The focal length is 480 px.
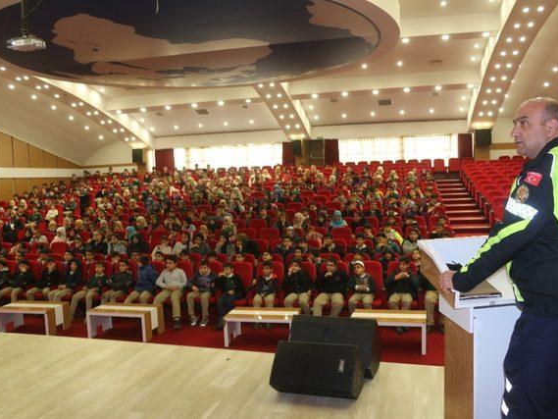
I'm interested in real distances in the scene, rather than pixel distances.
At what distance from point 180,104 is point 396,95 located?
24.3ft

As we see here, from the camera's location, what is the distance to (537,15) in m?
9.22

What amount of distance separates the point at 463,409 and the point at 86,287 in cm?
638

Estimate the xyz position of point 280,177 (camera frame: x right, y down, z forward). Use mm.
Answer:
(65, -1019, 15270)

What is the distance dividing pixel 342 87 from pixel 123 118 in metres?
8.98

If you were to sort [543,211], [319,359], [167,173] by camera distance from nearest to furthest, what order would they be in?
[543,211], [319,359], [167,173]

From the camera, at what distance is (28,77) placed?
1325 cm

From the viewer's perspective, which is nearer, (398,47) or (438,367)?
(438,367)

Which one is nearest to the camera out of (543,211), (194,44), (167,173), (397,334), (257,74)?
(543,211)

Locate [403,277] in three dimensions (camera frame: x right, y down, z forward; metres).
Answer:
(1.52, 0.83, 5.88)

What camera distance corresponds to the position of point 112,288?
7.13 meters

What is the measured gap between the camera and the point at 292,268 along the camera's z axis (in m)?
6.42

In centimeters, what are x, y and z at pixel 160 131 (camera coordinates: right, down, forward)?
(-522, -341, 2151)

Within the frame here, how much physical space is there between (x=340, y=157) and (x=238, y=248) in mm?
13319

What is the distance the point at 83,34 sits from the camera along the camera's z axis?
8637mm

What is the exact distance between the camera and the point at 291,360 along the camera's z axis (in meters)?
3.03

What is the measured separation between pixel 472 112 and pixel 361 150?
210 inches

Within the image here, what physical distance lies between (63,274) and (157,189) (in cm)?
666

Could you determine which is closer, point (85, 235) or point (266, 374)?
point (266, 374)

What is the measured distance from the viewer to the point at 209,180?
51.6ft

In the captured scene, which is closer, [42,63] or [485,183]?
[42,63]

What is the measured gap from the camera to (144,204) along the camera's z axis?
42.8ft

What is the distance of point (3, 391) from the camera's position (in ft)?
11.3
